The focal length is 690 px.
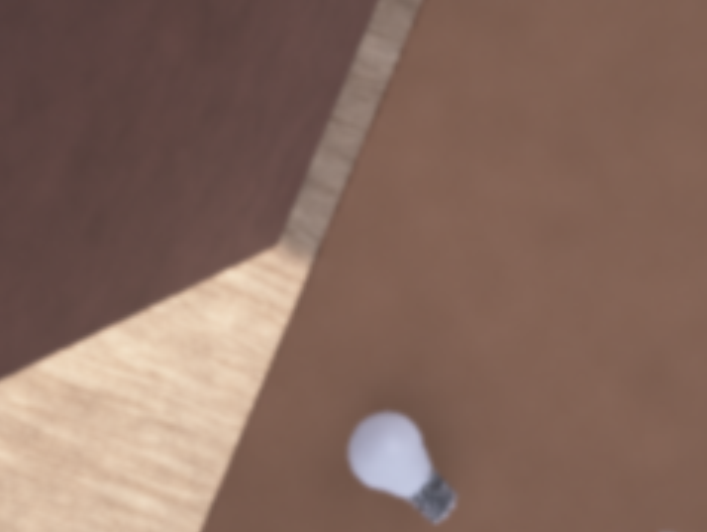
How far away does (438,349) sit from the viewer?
0.308 m

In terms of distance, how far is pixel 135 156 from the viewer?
570mm

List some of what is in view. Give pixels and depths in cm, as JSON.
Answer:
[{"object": "bulb", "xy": [399, 465], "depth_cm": 28.8}]

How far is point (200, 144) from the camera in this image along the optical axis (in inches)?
26.97

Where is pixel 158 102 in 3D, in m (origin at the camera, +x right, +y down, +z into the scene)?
(-0.146, -0.128, 0.565)

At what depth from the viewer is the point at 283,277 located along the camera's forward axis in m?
1.242

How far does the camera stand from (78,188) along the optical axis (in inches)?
20.21

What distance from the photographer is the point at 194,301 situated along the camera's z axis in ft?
4.178

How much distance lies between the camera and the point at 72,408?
4.392 ft

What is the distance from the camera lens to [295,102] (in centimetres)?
93.4
